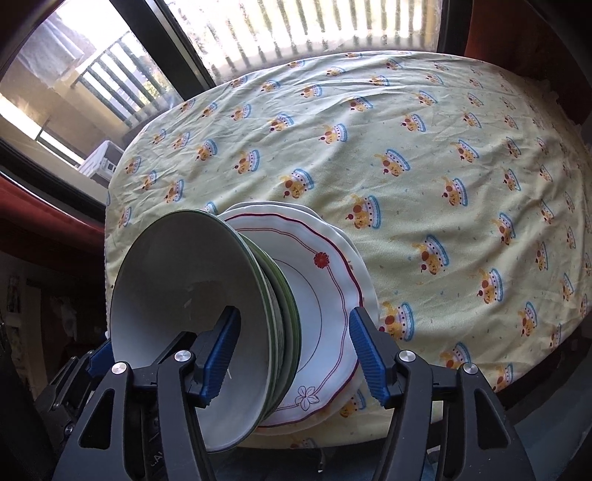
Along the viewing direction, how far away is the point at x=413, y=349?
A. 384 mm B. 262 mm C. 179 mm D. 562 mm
C
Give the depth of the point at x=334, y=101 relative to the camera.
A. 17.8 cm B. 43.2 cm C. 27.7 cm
C
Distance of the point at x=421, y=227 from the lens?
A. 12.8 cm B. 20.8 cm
B
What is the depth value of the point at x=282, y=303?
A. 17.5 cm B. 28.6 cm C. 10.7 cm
C
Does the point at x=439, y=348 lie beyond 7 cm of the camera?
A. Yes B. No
A
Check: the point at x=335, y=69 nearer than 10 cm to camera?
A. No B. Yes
A
